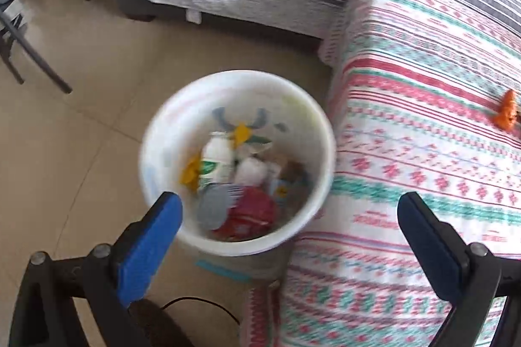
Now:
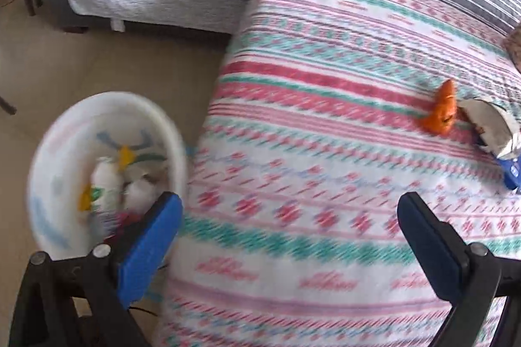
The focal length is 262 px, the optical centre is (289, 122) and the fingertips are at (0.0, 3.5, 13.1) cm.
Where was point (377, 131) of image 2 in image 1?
[467, 122]
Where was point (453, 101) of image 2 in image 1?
[514, 106]
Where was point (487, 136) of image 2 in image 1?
out of view
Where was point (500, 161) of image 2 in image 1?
out of view
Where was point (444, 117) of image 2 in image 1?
[509, 116]
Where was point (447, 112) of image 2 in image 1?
[511, 113]
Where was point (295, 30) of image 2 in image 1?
[402, 38]
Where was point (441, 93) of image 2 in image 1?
[506, 99]
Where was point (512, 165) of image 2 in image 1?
out of view
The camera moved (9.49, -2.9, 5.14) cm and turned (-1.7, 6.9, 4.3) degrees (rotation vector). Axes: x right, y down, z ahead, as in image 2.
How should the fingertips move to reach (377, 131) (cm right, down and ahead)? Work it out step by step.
Same point in image 1: (467, 122)
Lens distortion: too large to triangulate
Depth by eye ≈ 22.1 cm
Right of the camera ≈ 7.8 cm
Down from the camera ≈ 0.8 cm
Offset = (right, down, depth) − fingertips = (7.8, 0.8, 22.1) − (0.0, 3.5, 13.1) = (7.8, -2.7, 9.0) cm
Is that point where the fingertips would close? no
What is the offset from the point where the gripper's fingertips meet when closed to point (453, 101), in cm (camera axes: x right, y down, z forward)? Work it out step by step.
Same point in image 1: (514, 106)
Lens distortion: too large to triangulate
Depth by eye ≈ 23.2 cm
Right of the camera ≈ 17.0 cm
Down from the camera ≈ -2.1 cm
Offset = (right, down, depth) − fingertips = (17.0, -2.1, 23.2) − (0.0, 3.5, 13.1) = (17.0, -5.6, 10.1) cm
Is that point where the fingertips would close? no
